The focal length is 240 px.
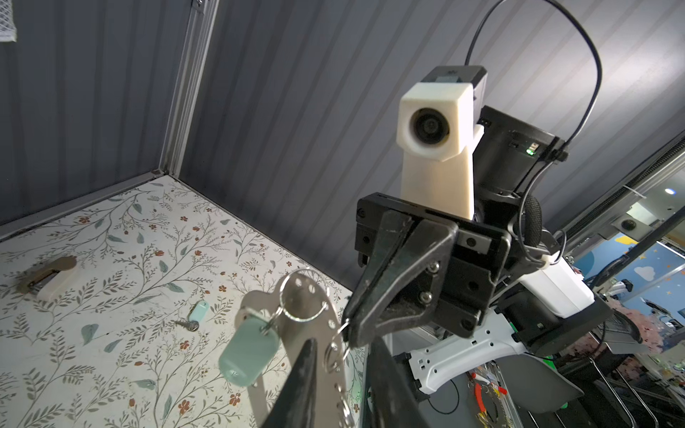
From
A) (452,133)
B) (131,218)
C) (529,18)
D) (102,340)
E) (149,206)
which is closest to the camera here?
(452,133)

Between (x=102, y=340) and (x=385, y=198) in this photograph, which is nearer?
(x=385, y=198)

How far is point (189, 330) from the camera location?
1.475ft

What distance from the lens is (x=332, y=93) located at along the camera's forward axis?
579 mm

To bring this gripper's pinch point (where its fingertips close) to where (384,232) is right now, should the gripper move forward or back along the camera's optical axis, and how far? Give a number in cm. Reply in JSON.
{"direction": "forward", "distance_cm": 5.7}

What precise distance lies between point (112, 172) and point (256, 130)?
349 millimetres

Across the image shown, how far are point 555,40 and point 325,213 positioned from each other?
61.8 cm

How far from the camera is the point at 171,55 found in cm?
55.0

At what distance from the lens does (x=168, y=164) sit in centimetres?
71.9

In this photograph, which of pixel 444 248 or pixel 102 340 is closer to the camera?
pixel 444 248

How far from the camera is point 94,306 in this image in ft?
1.314

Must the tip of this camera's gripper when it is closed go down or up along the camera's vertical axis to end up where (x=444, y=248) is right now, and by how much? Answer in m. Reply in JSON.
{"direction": "up", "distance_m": 0.032}

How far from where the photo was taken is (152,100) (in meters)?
0.572

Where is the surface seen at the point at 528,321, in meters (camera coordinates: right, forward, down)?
(0.288, 0.371, 0.155)

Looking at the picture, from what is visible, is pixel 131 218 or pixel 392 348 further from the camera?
pixel 392 348

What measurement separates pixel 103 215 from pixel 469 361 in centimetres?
77.4

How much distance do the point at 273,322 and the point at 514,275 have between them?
0.242 metres

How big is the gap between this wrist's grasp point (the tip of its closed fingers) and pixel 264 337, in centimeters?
3.7

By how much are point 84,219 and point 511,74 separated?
3.035 ft

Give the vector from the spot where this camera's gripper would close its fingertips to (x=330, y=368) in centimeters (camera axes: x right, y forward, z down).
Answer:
(-0.5, 1.3, 1.4)

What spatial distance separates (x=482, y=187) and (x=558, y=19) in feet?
1.658

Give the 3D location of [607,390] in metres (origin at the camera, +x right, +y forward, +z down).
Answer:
(2.170, 1.962, 1.345)

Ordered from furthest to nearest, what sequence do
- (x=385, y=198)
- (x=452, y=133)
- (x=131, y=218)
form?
1. (x=131, y=218)
2. (x=385, y=198)
3. (x=452, y=133)

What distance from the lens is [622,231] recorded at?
1.871ft

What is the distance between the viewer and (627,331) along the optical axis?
2.195 feet

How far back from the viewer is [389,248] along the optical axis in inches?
5.52

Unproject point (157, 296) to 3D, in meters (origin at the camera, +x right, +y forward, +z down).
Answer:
(-0.356, 0.462, 0.148)
